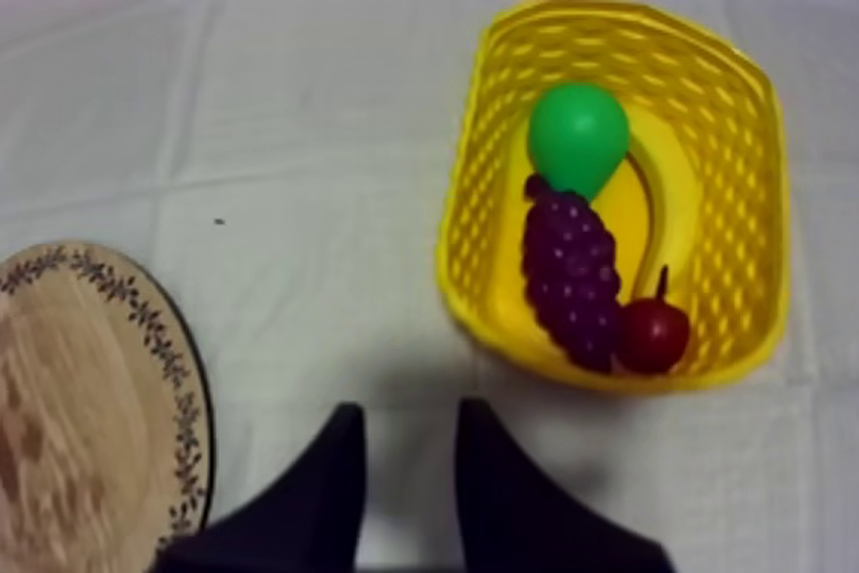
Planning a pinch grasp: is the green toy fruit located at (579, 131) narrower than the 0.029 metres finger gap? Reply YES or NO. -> NO.
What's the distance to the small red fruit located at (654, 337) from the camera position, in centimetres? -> ~30.2 centimetres.
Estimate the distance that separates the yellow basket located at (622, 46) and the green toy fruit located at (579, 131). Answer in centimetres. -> ~6.7 centimetres.
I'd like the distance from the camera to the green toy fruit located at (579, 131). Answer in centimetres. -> ~32.8 centimetres.
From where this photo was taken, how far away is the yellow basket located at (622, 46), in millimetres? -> ~332 millimetres.
